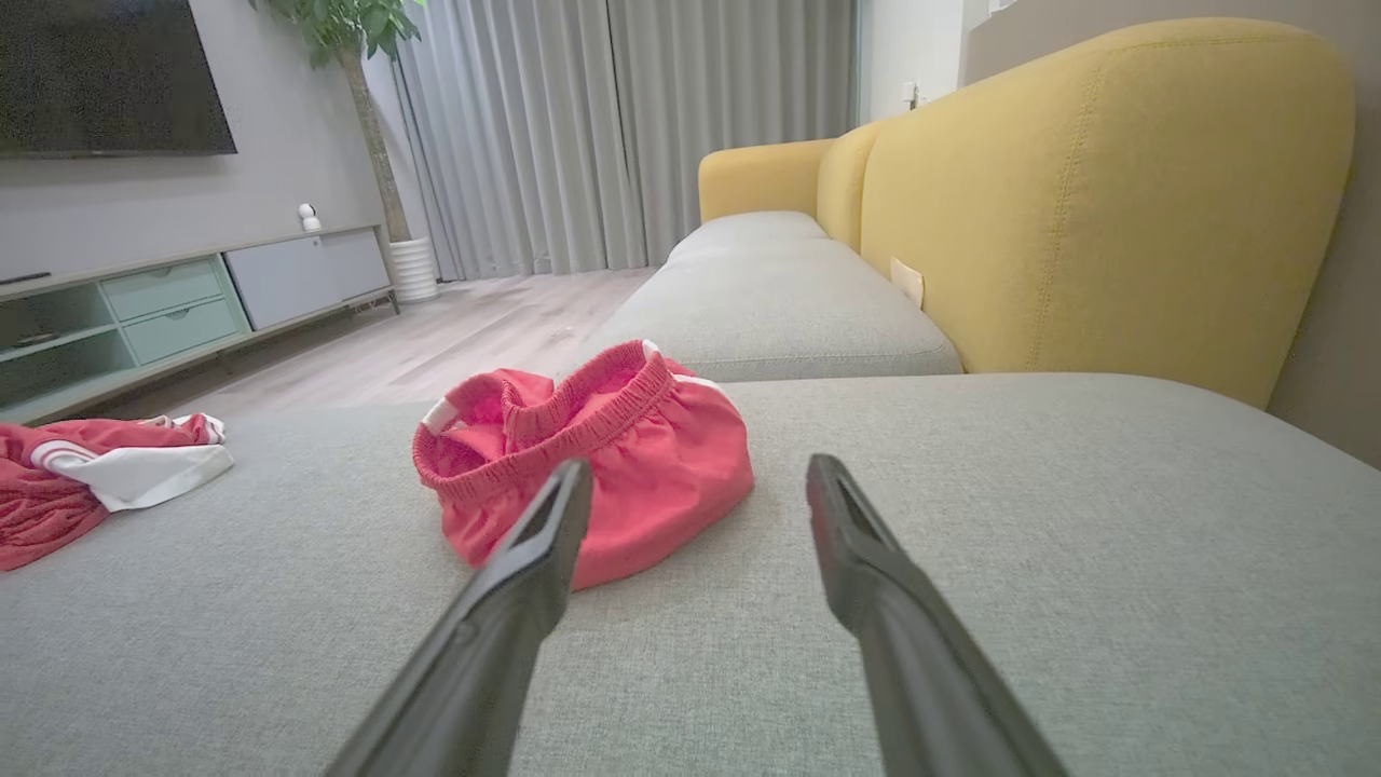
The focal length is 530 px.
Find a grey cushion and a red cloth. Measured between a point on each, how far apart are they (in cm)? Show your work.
Grey cushion: at (1138, 530), depth ≈ 26.6 cm
Red cloth: at (634, 417), depth ≈ 26.8 cm
Gap across the image ≈ 26.5 cm
Depth gap = 26.8 − 26.6 = 0.2 cm
Straight-line distance = √(gap across the image² + depth gap²) = √(26.5² + 0.2²) = 26.5 cm
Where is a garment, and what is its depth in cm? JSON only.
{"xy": [103, 473], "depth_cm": 36.5}
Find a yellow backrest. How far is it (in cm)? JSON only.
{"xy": [1101, 195], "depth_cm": 51.6}
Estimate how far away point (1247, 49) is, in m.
0.457
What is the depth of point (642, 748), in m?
0.195
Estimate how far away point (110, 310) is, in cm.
163.2
